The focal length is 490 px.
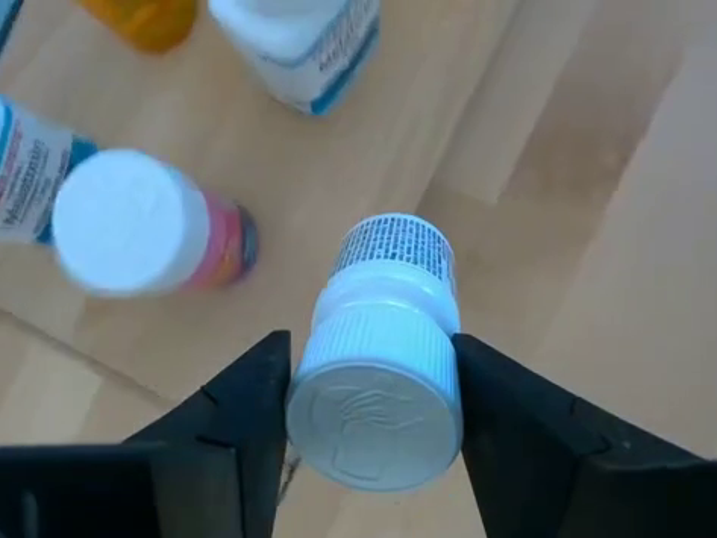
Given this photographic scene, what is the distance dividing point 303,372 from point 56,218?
0.279 feet

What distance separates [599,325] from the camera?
24.0 cm

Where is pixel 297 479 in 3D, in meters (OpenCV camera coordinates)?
(-0.031, 0.107, 0.246)

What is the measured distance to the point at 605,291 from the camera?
9.45 inches

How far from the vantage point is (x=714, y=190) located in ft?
0.782

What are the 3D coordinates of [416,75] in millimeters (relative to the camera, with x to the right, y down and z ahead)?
(23, -78, 200)

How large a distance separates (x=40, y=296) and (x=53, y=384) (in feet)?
0.233

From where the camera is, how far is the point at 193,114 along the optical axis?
205 millimetres

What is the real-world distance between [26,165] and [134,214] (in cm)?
7.1

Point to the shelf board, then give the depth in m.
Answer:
[570, 178], 0.242 m

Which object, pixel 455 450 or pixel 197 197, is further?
pixel 197 197

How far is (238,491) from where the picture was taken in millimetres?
65

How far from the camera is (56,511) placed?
3.4cm

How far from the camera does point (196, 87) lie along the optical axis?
205 mm

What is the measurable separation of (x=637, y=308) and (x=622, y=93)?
10.3 centimetres

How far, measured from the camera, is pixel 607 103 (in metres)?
0.241

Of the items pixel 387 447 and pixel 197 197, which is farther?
pixel 197 197

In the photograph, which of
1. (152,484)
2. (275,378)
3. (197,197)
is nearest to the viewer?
(152,484)

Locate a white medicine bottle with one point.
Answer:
(391, 270)
